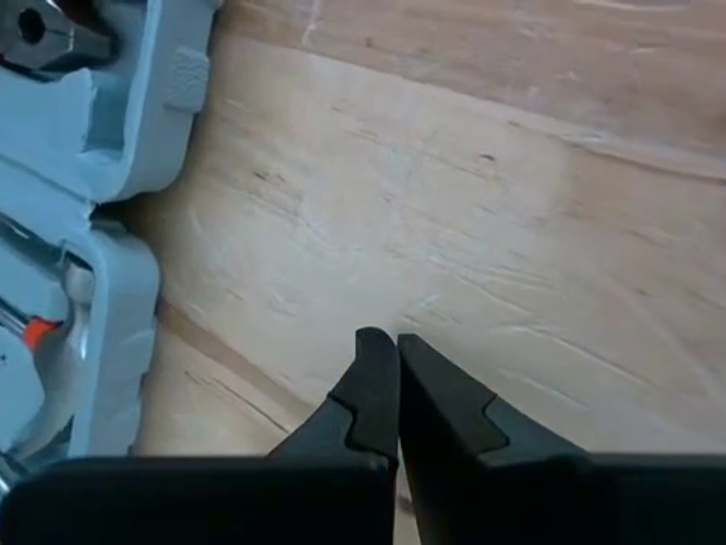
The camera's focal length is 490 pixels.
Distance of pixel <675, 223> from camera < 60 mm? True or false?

false

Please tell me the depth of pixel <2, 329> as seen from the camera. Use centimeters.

about 13.9 cm

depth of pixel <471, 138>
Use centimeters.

about 10.0 cm

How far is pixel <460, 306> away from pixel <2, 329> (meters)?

about 0.130 m

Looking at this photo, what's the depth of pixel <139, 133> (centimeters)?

about 11.3 cm

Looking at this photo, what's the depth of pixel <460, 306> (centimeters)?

about 10.5 cm

